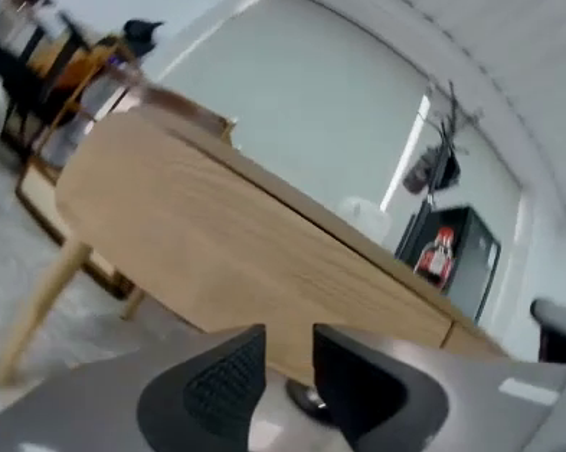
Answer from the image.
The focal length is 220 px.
1. If you measured from the camera, would the surface at <114, 144> or the surface at <343, 87> be closer? Use a full sentence.
From the camera's viewpoint, the closer of the surface at <114, 144> and the surface at <343, 87> is the surface at <114, 144>.
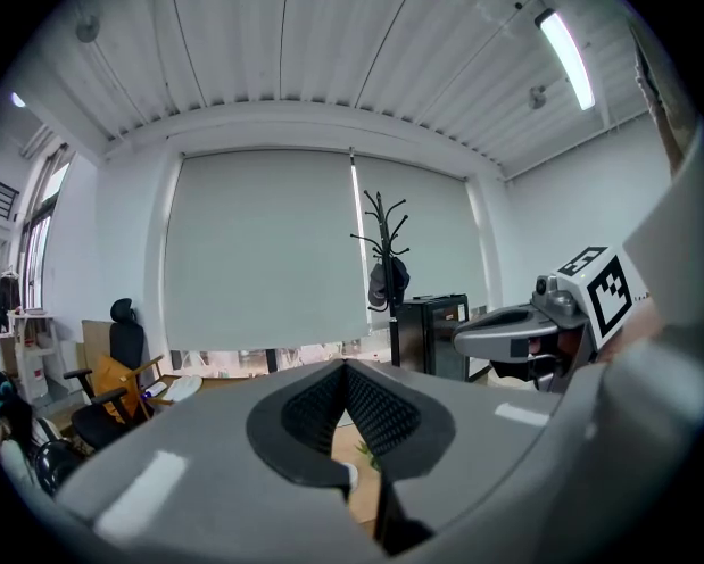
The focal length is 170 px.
2. If you measured from the camera, would the surface at <439, 321> or the surface at <275, 346> be closer? Use a full sentence.
From the camera's viewpoint, the closer of the surface at <439, 321> and the surface at <275, 346> is the surface at <439, 321>.
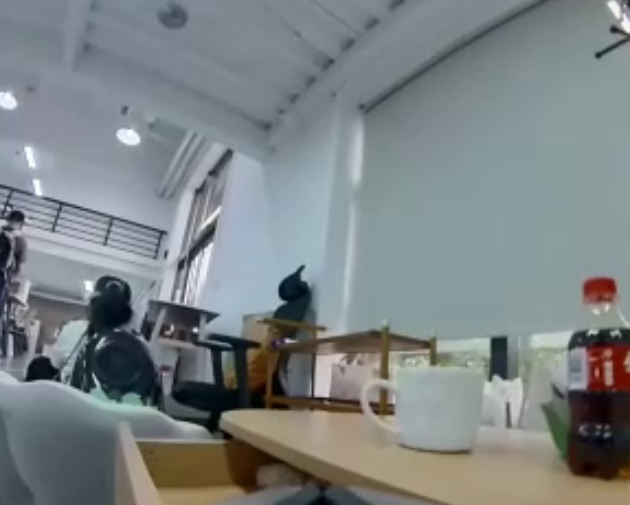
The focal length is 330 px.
3. If you measured from the camera, would the surface at <378, 119> or the surface at <400, 429> be closer? Use a full sentence.
From the camera's viewpoint, the closer of the surface at <378, 119> and the surface at <400, 429> is the surface at <400, 429>.
